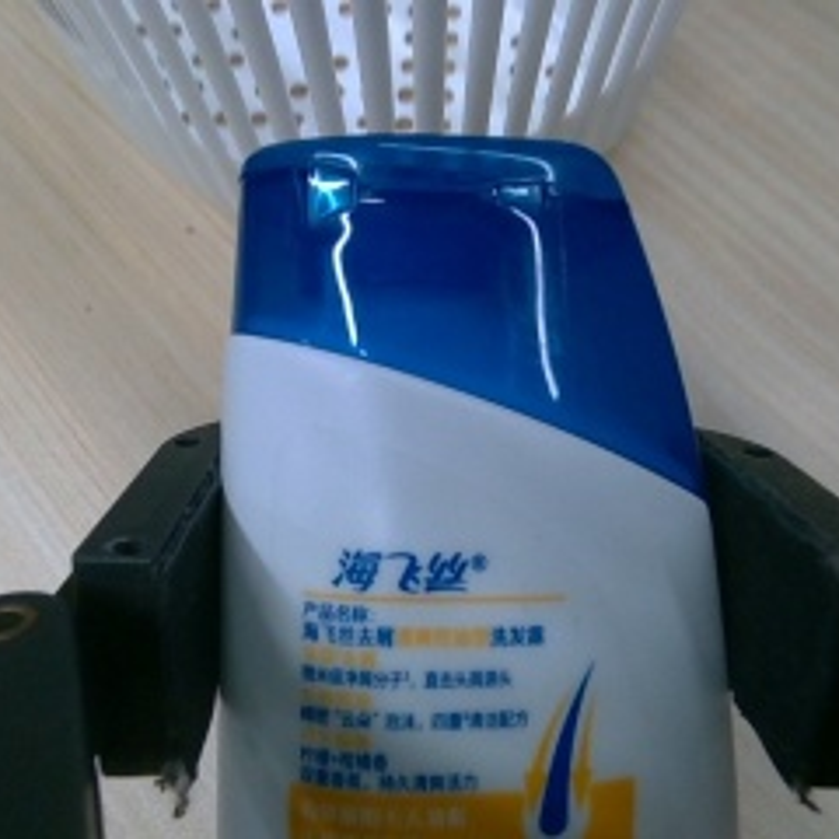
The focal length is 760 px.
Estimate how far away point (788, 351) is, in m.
0.155
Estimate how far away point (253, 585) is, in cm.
7.8
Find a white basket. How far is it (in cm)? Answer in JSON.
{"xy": [232, 78], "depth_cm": 11.4}
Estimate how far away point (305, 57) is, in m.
0.107
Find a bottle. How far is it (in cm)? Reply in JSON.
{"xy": [477, 676], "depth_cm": 7.1}
